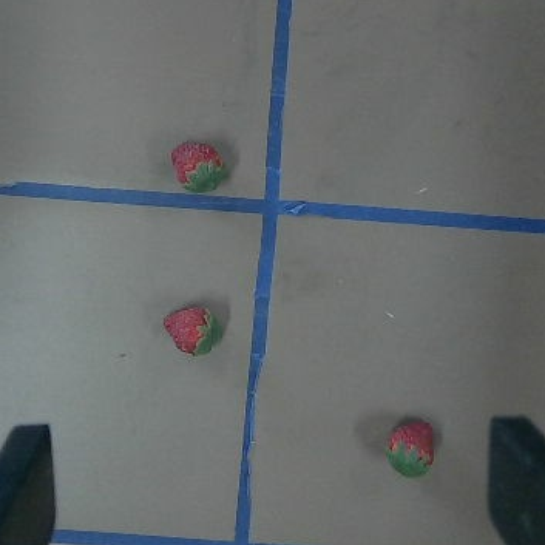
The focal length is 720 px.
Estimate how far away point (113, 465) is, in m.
0.494
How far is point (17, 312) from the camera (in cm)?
48.9
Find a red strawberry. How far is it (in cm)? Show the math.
Position in the image: (198, 162)
Edge pixels: (198, 142), (198, 192)
Size in pixels = 192 − 142 = 50 px
True size ≈ 3.2 cm
Distance = focal length × true size / size in pixels = 720 × 3.2 / 50 = 46.1 cm
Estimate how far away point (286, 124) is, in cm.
48.7
